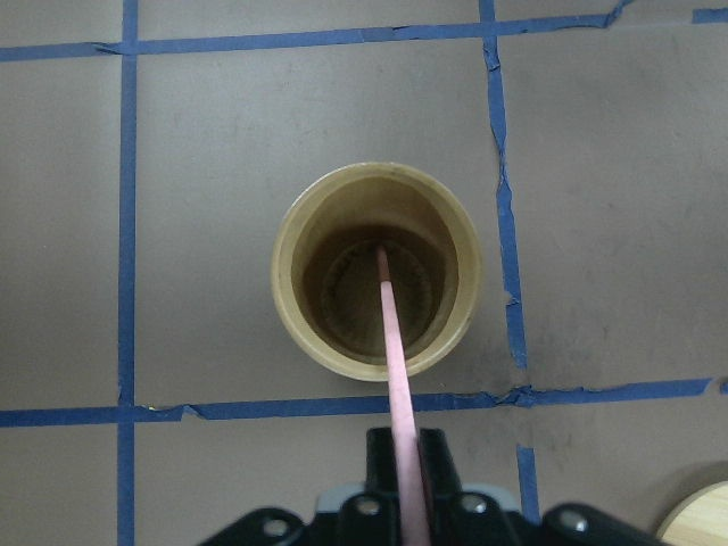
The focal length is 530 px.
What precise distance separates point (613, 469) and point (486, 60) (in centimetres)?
26.7

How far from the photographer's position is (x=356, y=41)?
0.349 meters

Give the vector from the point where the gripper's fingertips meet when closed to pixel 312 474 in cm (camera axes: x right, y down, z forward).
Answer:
(-4.6, 6.3, 15.5)

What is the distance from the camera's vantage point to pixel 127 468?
31.8cm

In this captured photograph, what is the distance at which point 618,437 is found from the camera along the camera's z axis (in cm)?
31.4

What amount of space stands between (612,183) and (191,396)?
29.5 centimetres

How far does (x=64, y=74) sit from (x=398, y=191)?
271 millimetres

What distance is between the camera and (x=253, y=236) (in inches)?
13.17

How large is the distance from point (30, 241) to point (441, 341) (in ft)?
0.938

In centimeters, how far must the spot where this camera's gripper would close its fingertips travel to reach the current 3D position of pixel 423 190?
10.4

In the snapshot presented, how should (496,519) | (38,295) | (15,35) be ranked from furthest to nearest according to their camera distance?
1. (15,35)
2. (38,295)
3. (496,519)

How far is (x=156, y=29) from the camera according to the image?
354 mm

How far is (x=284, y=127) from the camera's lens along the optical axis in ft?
1.126

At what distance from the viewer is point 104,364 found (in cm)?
32.6

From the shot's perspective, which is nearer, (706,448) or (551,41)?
(706,448)

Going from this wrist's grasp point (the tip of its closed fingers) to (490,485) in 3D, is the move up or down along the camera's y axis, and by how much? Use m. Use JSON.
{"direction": "down", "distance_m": 0.068}

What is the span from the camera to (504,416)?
317mm

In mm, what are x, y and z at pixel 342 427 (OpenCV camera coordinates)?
(-17, 95, 318)

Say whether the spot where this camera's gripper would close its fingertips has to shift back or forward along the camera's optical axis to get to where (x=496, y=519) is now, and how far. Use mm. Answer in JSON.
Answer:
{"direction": "back", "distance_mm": 51}

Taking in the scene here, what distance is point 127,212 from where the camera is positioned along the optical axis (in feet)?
1.111

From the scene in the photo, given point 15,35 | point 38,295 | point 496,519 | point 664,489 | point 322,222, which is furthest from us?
point 15,35

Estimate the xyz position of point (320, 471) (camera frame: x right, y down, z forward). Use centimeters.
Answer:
(-3.0, 12.1, 31.5)

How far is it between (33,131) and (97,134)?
0.044 meters

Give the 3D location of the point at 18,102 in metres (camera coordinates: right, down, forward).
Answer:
(-0.236, -0.112, 0.350)

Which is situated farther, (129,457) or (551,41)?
(551,41)

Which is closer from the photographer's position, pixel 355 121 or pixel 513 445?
pixel 513 445

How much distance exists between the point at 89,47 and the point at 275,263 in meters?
0.261
